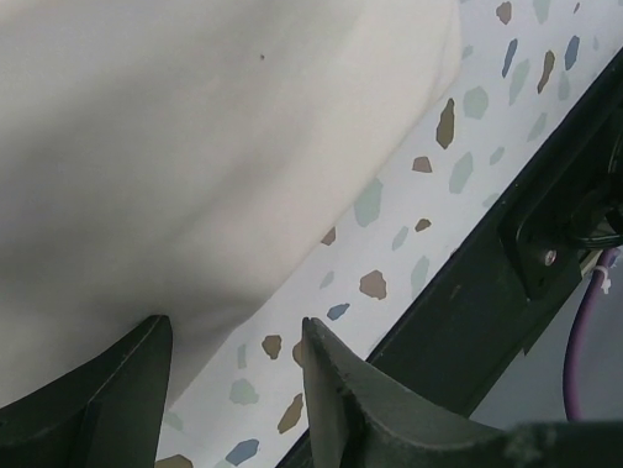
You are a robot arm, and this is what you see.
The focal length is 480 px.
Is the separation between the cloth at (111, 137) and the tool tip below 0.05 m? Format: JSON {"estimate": false}
